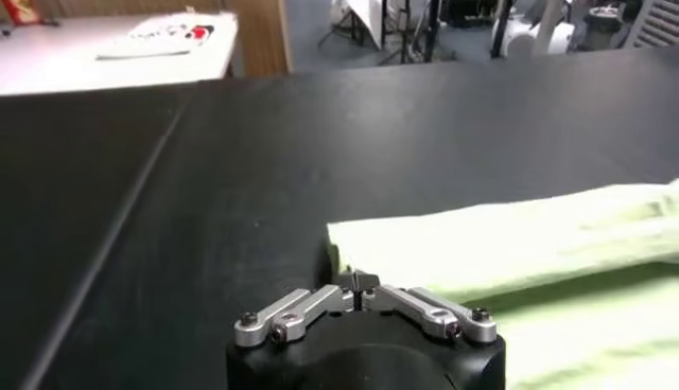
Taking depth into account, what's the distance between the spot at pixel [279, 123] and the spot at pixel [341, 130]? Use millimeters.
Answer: 88 mm
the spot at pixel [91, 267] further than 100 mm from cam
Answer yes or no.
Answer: yes
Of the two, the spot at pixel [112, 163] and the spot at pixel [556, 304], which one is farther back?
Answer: the spot at pixel [112, 163]
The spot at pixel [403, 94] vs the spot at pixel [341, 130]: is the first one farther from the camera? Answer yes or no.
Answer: yes
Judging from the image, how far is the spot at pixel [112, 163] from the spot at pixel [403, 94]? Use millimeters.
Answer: 405 mm
